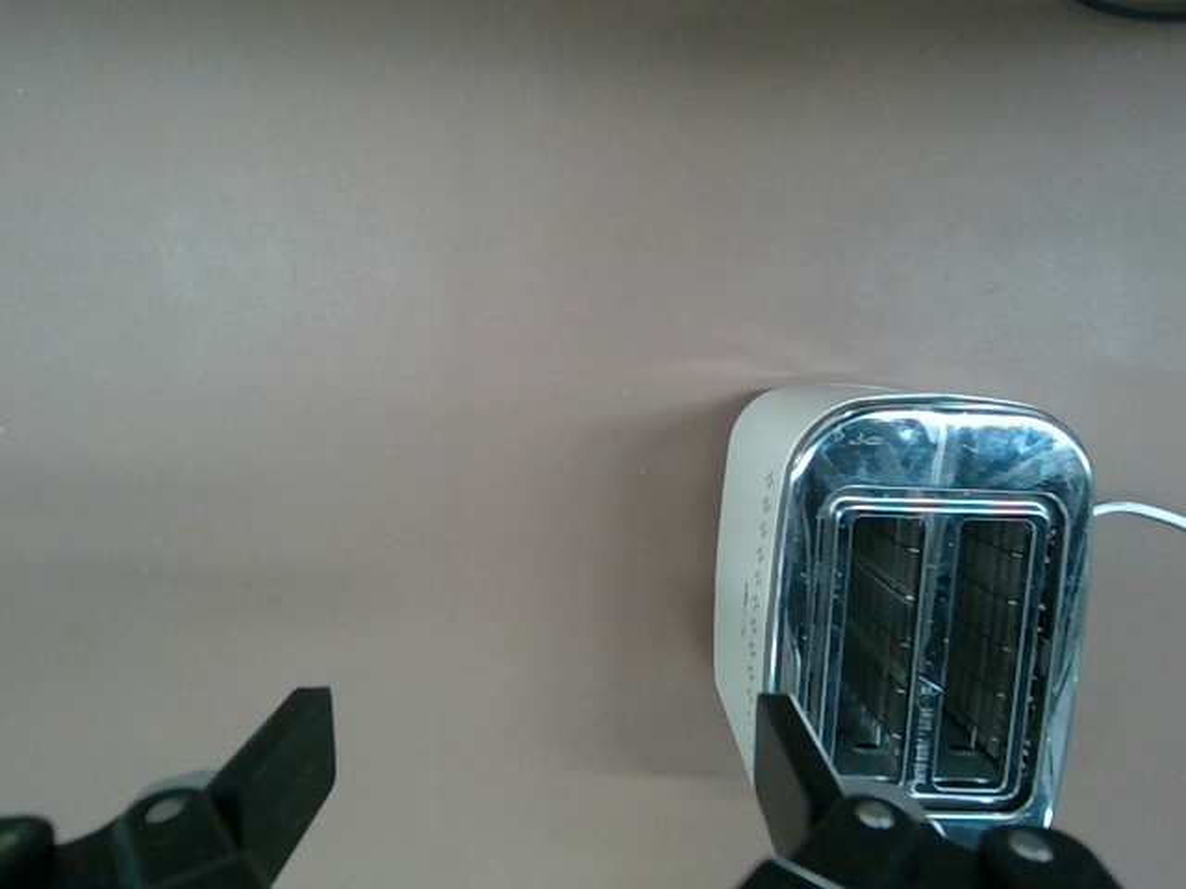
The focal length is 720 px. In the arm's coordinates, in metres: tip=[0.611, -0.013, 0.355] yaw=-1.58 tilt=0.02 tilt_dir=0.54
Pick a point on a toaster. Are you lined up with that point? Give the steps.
Toaster: pixel (903, 541)
Where the gripper would land: (583, 481)
Error right in the image: about 0.163 m
Error up in the image: about -0.007 m
Image right, in the arm's axes = (cos(yaw), sin(yaw)) = (cos(-1.58), sin(-1.58)) = (-0.009, -1.000)
Image up, in the arm's axes = (-sin(yaw), cos(yaw)) = (1.000, -0.009)
Move = error right * image right + error up * image up = 0.163 * (-0.009, -1.000) + (-0.007) * (1.000, -0.009) = (-0.008, -0.163) m
Target = tip + move = (0.611, -0.013) + (-0.008, -0.163) = (0.603, -0.176) m
Length of the move = sqrt((-0.008)^2 + (-0.163)^2) = 0.163 m
Lined up (within 0.02 m)? 0.163 >= 0.02, so no
